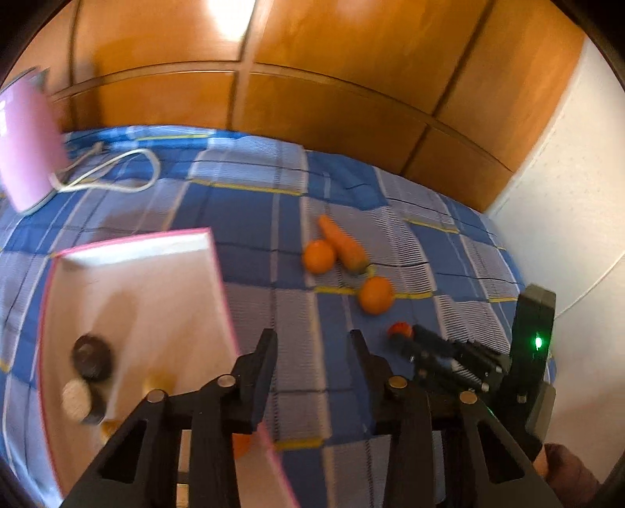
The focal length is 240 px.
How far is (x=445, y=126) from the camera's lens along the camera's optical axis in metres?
0.393

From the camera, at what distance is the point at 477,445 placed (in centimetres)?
4.3

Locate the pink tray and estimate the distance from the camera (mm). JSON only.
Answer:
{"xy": [129, 305], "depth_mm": 176}

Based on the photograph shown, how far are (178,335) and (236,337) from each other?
0.172 feet

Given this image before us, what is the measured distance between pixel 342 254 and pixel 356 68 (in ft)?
1.102

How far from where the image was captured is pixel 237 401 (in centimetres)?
7.0

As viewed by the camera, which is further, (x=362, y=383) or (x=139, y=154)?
(x=139, y=154)

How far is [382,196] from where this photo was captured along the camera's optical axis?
39.7cm

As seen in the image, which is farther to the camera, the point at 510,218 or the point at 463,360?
the point at 510,218

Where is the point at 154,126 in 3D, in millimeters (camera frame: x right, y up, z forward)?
(-292, 271, 316)

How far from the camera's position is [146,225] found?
0.768ft

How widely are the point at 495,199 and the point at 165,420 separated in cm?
87.6

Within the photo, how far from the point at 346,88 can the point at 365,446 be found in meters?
0.510

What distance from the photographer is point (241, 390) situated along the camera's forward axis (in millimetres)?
74

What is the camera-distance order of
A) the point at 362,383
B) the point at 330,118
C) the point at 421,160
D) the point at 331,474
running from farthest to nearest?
the point at 421,160 → the point at 330,118 → the point at 331,474 → the point at 362,383

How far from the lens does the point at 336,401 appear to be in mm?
188

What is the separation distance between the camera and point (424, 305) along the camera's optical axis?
0.286 metres

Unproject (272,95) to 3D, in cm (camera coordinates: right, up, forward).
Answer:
(-6.7, 31.1, 33.5)
